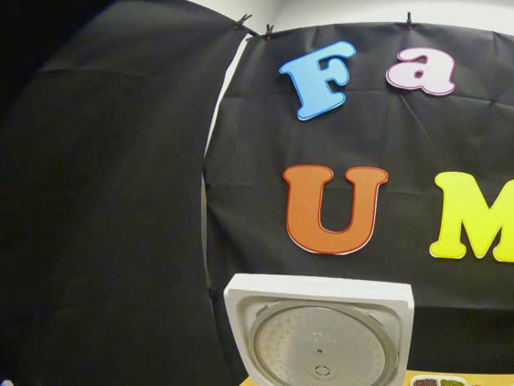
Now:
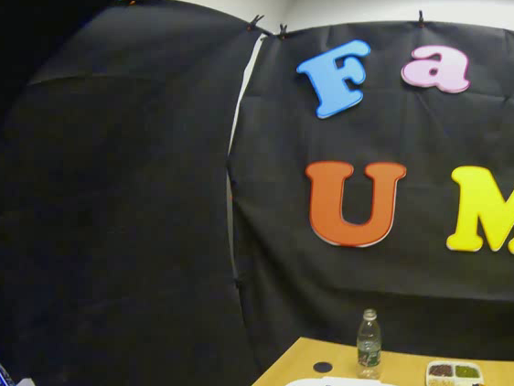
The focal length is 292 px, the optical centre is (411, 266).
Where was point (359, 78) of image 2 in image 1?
[343, 79]
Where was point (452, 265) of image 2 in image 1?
[435, 273]
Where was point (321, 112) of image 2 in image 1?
[302, 114]
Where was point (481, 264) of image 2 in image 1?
[465, 272]
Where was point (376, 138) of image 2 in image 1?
[357, 141]
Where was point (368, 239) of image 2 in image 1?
[347, 246]
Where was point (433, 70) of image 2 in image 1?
[418, 73]
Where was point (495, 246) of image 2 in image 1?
[479, 253]
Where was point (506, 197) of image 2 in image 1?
[490, 203]
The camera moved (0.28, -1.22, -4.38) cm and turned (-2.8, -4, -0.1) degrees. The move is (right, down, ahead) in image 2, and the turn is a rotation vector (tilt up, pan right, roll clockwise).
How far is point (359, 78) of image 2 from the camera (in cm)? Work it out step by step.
In image 1: (343, 79)
Lens distortion: too large to triangulate
Estimated depth ≈ 78.3 cm
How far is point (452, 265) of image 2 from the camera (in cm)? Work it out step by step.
In image 1: (435, 273)
Lens distortion: small
Without the rotation = (435, 273) rotated by (2.8, 4, 0.1) degrees = (456, 259)
Disparity in y = 259 - 265 = -6 px, too small to triangulate
Estimated depth ≈ 91.0 cm
